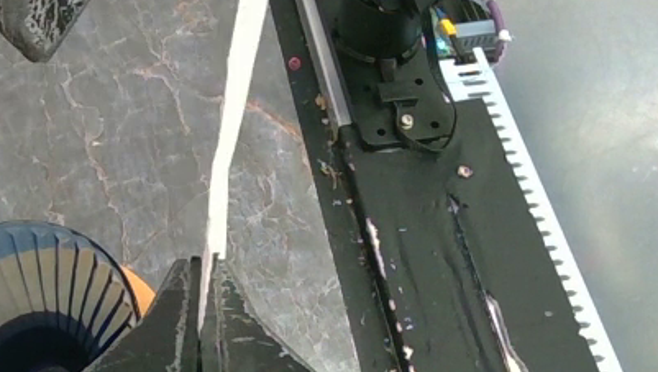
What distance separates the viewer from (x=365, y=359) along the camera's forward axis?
45.9 centimetres

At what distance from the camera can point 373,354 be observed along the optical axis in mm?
462

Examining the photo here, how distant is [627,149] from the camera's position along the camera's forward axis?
1.812ft

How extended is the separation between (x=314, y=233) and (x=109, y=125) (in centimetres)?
17.4

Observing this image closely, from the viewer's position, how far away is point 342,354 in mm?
449

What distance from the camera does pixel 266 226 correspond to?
488mm

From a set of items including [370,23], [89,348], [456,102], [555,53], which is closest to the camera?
[89,348]

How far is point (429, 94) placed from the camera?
1.783 ft

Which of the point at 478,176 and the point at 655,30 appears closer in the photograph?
the point at 478,176

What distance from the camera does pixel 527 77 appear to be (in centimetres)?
57.7

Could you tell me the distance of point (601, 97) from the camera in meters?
0.575

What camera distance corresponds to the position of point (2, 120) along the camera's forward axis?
50.5cm

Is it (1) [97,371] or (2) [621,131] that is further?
(2) [621,131]

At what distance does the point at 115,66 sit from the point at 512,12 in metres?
0.326

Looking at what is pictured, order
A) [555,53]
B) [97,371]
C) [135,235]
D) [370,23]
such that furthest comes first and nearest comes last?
[555,53], [370,23], [135,235], [97,371]

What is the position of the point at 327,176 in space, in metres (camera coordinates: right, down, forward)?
(-0.003, -0.007, 0.531)

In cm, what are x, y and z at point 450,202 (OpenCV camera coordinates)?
(8.1, 1.1, 51.0)

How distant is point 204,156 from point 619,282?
0.951ft

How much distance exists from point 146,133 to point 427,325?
0.239m

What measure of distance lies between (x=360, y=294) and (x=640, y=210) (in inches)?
8.01

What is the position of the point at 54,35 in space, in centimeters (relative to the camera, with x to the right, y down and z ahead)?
(-5.5, -3.1, 13.6)

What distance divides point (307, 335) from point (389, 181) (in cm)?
12.9
